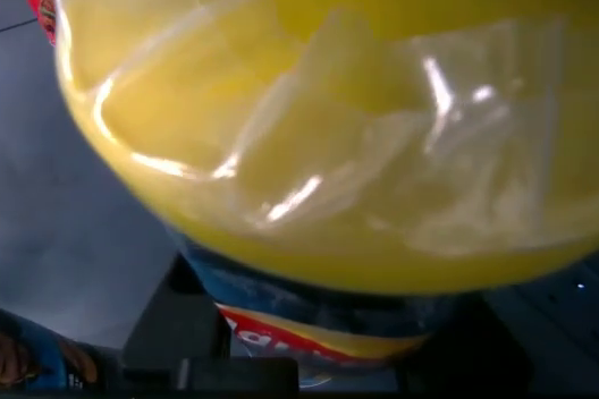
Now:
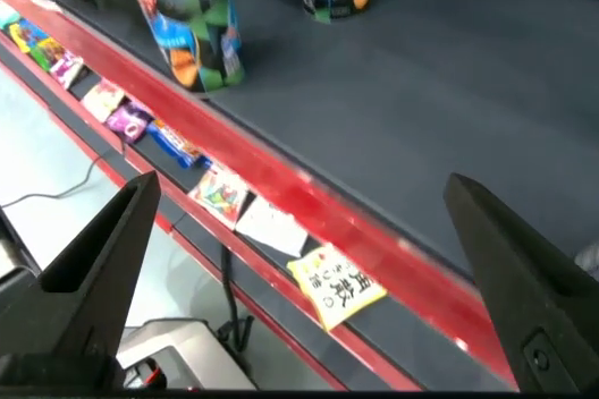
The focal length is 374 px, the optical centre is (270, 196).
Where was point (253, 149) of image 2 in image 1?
out of view
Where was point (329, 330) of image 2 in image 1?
out of view
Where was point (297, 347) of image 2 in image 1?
out of view
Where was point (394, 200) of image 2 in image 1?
out of view
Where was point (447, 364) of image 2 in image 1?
out of view
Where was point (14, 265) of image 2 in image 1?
out of view
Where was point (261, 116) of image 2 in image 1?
out of view
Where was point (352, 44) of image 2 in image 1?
out of view
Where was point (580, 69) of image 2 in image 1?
out of view
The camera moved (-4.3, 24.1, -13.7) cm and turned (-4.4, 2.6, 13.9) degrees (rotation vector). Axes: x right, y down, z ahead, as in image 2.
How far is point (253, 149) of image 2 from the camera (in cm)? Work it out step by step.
In image 1: out of view, so can't triangulate
Estimated depth ≈ 28.5 cm
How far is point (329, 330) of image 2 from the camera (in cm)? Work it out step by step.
In image 1: out of view, so can't triangulate
Estimated depth ≈ 61.2 cm
